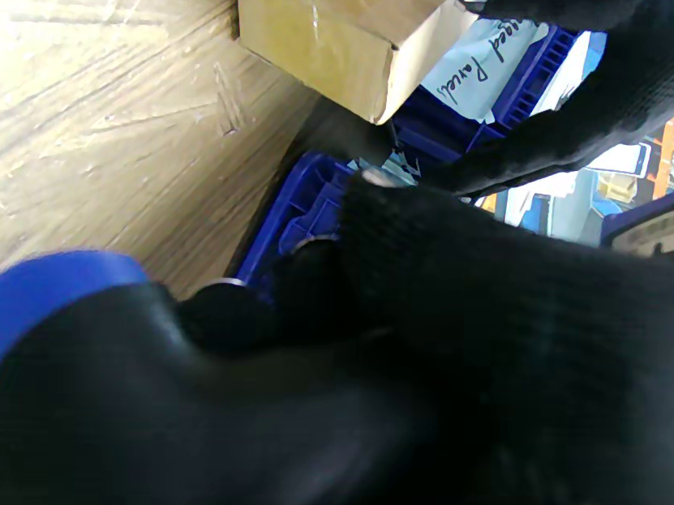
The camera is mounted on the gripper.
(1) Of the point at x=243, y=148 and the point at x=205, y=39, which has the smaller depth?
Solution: The point at x=205, y=39
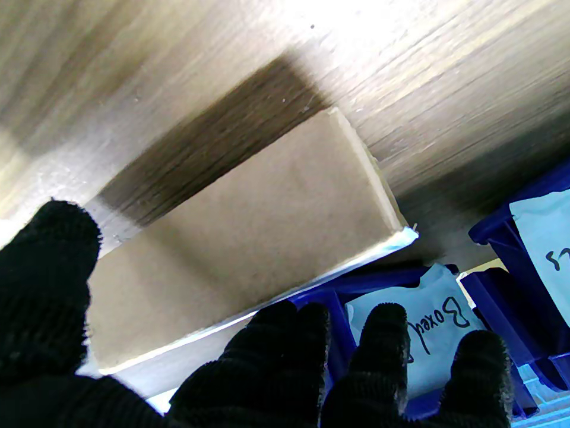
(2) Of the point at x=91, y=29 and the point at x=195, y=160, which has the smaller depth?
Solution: The point at x=91, y=29
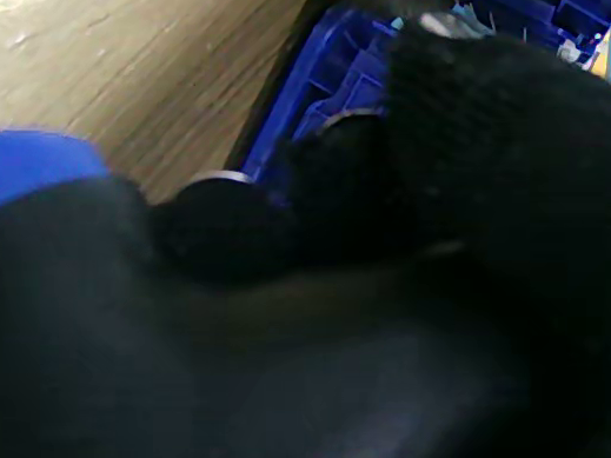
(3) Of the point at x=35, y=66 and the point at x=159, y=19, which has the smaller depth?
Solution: The point at x=35, y=66
